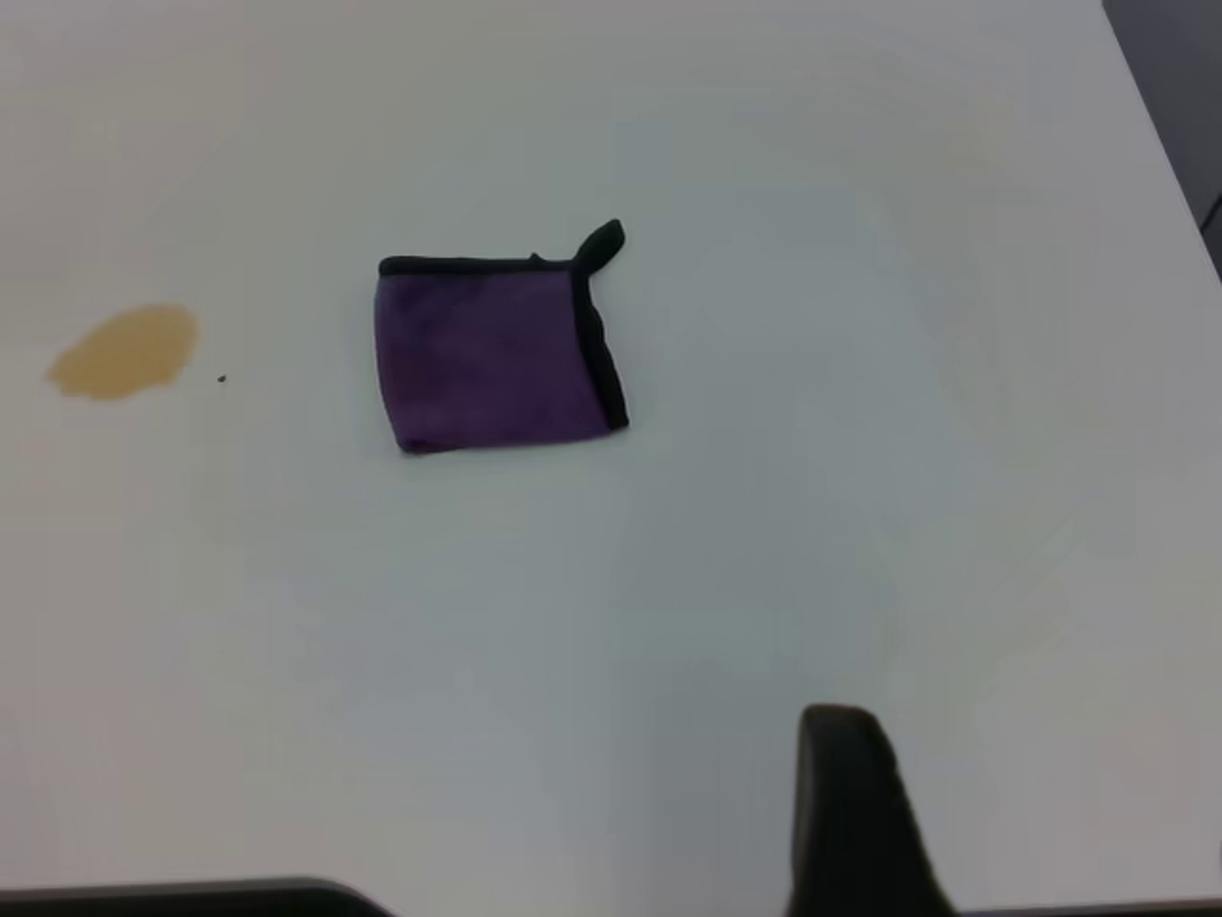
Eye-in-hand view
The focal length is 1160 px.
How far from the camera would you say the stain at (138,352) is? It's 23.4 in away.
